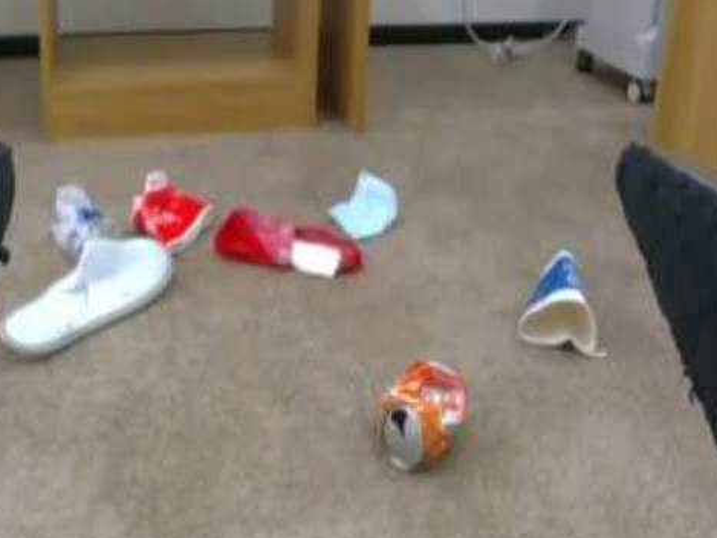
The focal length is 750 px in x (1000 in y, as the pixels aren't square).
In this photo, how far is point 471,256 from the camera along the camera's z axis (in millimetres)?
1187

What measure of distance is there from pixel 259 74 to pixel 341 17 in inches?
8.06

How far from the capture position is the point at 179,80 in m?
1.49

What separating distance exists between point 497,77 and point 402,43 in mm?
359

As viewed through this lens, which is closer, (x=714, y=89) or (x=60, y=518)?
(x=60, y=518)

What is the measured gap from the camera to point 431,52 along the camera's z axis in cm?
217.5

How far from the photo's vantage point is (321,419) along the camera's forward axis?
843 mm

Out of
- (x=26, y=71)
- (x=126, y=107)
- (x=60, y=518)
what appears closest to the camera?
(x=60, y=518)

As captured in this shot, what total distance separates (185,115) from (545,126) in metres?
0.81

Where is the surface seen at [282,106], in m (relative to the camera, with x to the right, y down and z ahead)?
(-0.167, -0.265, 1.555)

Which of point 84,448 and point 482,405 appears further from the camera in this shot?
point 482,405

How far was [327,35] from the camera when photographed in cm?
167.4

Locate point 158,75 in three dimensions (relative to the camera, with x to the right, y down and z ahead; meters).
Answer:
(-0.429, -0.311, 1.505)

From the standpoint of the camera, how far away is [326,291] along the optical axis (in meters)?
1.06

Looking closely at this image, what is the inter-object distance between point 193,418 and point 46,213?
1.719ft

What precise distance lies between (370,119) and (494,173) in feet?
1.07

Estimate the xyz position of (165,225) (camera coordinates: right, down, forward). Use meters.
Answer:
(-0.299, -0.050, 1.102)

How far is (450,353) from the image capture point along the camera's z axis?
0.97 meters

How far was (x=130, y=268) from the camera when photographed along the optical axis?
0.98 metres

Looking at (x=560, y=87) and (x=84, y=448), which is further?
(x=560, y=87)

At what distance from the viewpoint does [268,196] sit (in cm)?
129.7

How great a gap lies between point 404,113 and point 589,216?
52.4 cm

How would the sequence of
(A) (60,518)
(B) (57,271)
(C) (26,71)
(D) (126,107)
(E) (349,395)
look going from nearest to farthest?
1. (A) (60,518)
2. (E) (349,395)
3. (B) (57,271)
4. (D) (126,107)
5. (C) (26,71)
